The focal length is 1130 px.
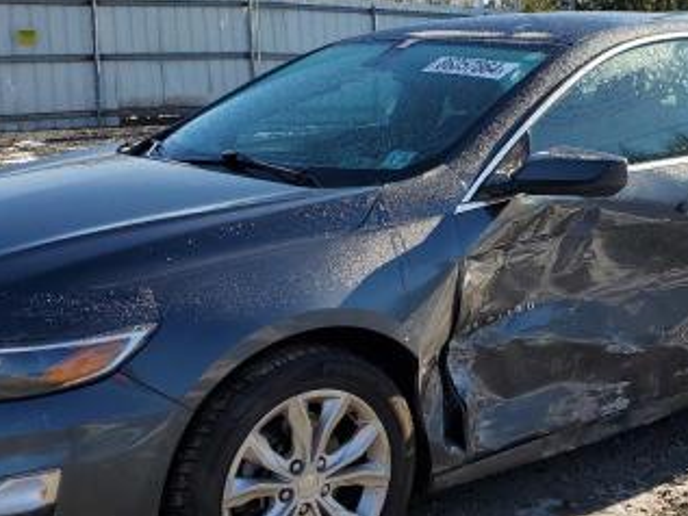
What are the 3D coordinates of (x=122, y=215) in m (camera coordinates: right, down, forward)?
(-0.61, -0.12, 3.14)

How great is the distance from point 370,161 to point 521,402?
871 millimetres

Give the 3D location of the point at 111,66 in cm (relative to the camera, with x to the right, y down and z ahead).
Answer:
(-378, -312, 1854)

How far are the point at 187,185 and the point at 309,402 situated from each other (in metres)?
0.87

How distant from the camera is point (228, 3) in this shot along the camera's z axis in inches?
771

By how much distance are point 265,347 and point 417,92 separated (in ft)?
4.34

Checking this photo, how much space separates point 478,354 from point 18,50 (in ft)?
51.4

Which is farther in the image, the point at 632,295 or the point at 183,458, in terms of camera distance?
the point at 632,295

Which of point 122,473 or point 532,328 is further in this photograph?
point 532,328

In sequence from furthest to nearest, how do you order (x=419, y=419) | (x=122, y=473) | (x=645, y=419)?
(x=645, y=419) > (x=419, y=419) > (x=122, y=473)

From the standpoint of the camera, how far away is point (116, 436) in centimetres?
267

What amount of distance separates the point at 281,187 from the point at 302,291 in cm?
53

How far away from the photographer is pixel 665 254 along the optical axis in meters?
3.74

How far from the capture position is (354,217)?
3134 millimetres

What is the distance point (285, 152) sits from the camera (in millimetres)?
3708

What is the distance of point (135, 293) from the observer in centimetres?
277

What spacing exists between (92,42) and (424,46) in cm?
1505

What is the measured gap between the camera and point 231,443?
2805 mm

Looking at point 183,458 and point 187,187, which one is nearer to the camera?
point 183,458

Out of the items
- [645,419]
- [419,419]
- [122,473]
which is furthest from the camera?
[645,419]

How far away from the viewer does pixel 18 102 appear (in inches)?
692

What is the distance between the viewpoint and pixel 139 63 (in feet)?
61.7

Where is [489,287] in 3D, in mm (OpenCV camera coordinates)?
(428, 86, 3297)
